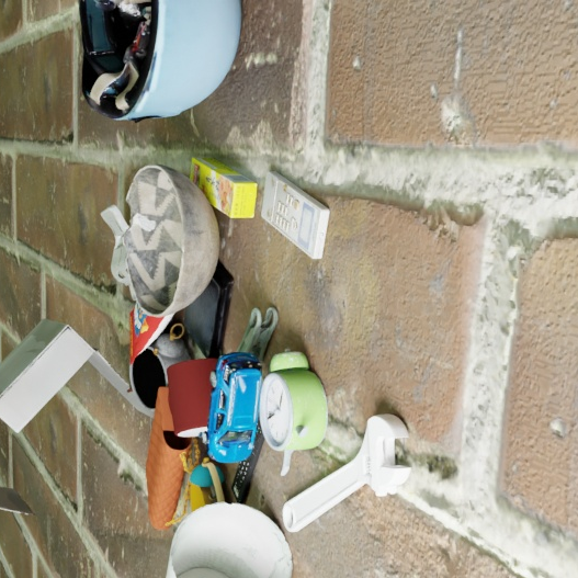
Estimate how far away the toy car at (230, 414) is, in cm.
103.3
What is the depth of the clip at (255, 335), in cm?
110.7
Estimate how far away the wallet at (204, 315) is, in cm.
125.2
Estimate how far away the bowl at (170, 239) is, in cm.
119.2
